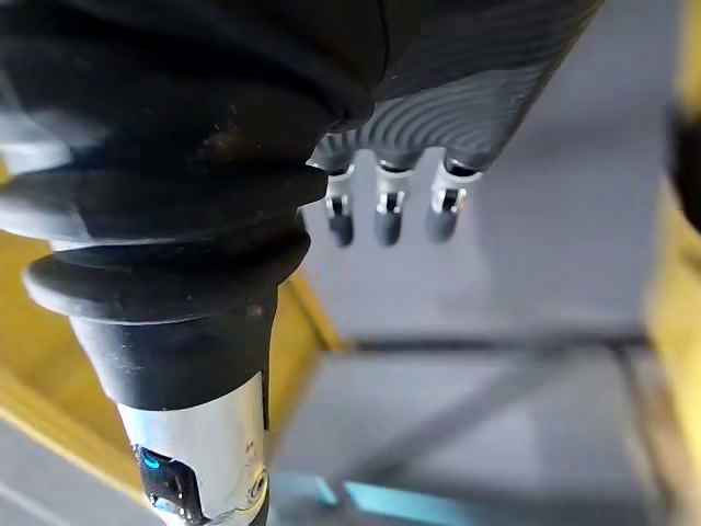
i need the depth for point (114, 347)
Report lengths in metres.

approx. 0.070 metres

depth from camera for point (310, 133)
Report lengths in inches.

approx. 2.7 inches

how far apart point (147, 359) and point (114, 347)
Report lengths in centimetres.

approx. 0.7 centimetres

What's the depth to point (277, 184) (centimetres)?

approx. 6.4 centimetres

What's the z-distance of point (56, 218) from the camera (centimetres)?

approx. 4.7 centimetres

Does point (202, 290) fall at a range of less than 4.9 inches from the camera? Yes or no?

yes

